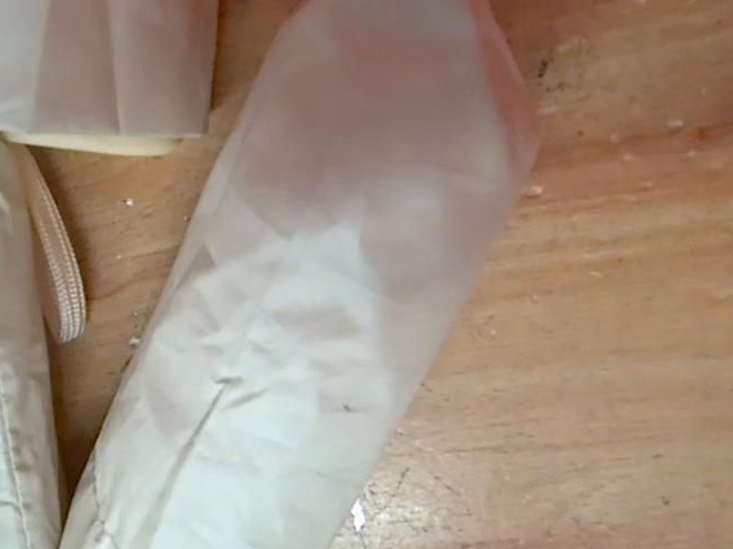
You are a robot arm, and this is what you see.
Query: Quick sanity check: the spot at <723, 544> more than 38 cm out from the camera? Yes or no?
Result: No.
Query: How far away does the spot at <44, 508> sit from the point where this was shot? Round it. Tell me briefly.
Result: It's 18 cm away.
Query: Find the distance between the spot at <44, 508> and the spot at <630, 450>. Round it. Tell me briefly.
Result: Approximately 15 cm.
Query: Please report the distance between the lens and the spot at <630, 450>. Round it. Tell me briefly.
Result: Approximately 20 cm.
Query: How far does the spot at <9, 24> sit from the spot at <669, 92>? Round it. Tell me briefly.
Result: That's roughly 14 cm.
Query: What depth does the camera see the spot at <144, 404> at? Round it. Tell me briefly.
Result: Its depth is about 15 cm.
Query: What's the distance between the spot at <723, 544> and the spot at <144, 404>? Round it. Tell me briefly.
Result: My estimate is 14 cm.
